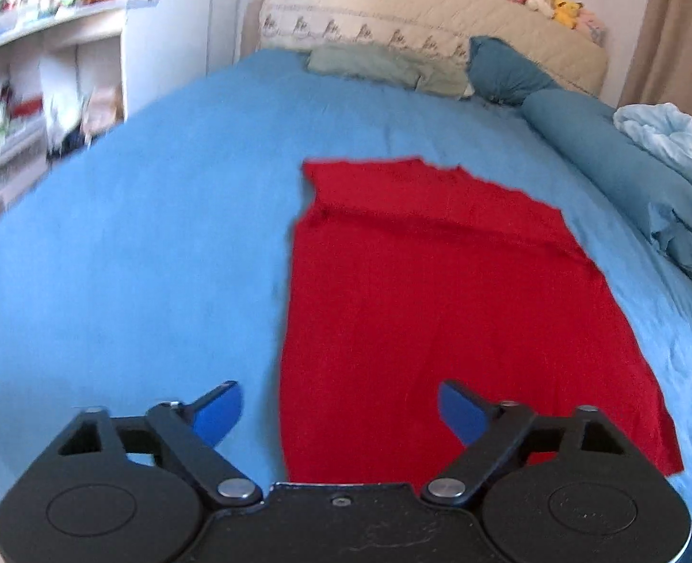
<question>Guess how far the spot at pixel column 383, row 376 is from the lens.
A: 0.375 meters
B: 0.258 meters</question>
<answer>B</answer>
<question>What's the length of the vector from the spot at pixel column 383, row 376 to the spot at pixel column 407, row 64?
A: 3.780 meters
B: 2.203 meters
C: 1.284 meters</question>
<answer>C</answer>
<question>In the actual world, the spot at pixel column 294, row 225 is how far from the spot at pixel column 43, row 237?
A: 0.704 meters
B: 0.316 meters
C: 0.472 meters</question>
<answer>B</answer>
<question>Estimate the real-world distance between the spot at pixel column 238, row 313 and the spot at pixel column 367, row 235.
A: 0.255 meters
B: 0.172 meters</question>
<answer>B</answer>
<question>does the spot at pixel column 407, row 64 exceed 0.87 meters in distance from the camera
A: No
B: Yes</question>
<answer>B</answer>
